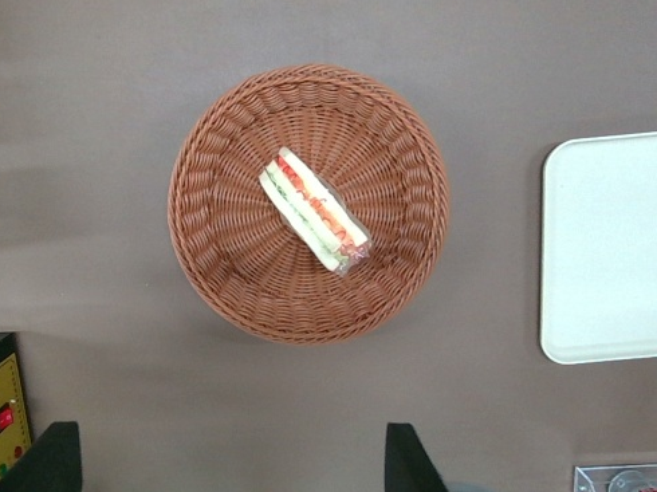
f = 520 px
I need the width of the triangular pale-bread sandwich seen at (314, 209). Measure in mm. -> 53
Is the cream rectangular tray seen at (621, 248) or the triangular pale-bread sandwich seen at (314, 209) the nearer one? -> triangular pale-bread sandwich
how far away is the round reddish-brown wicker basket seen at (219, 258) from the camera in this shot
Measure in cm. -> 59.7
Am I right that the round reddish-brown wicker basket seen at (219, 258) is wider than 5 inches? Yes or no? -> Yes
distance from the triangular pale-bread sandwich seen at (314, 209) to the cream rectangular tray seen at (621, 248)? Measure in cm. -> 37.8
